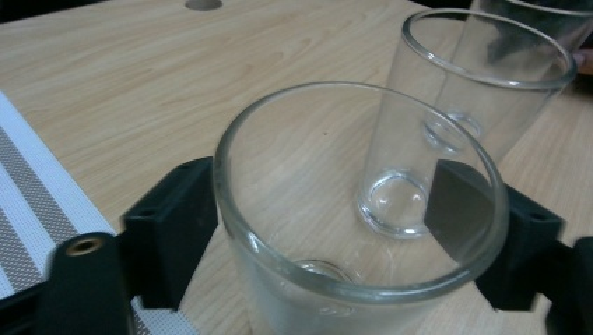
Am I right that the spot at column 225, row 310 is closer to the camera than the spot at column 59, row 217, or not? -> Yes
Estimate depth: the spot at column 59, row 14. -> About 0.35 m
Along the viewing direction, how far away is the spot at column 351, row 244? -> About 0.15 m
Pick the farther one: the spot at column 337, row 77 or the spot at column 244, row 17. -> The spot at column 244, row 17
